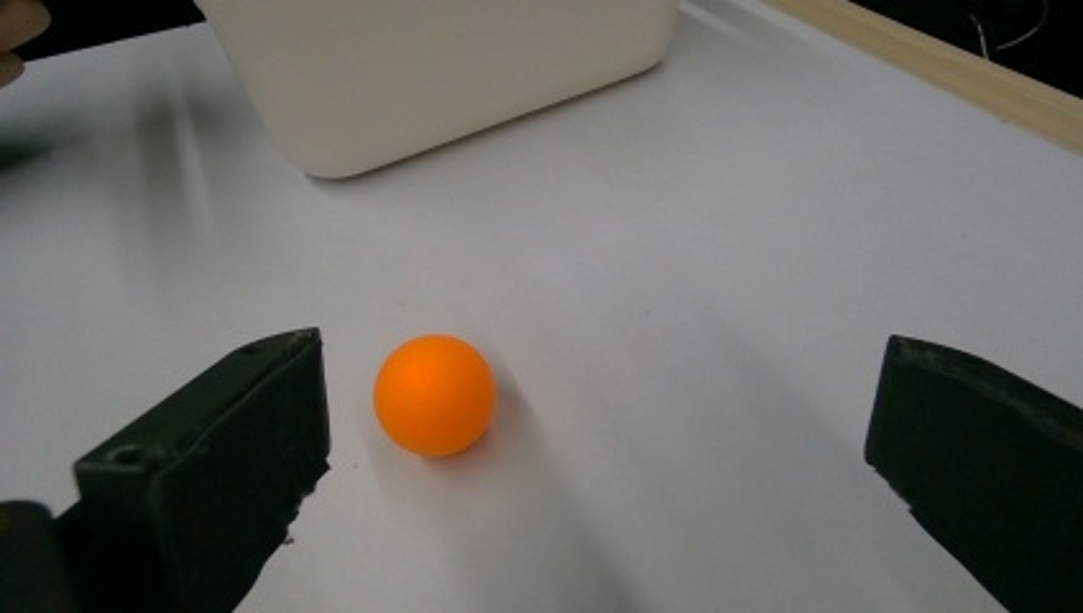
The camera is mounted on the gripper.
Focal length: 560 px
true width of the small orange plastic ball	3.9cm.
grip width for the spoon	Not visible.
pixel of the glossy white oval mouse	Not in view.
